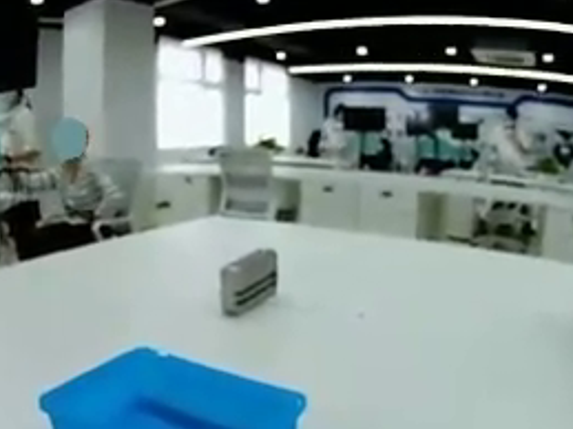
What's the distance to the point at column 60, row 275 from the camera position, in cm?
I'd say 76.7 cm.
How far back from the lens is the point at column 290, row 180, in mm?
Roughly 3157 mm.
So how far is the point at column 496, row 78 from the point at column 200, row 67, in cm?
The distance is about 367.5 cm.
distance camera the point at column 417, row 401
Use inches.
It's 15.9 in away.
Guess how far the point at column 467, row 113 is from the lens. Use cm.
Maybe 528.6 cm.
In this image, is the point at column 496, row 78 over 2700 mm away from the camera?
yes
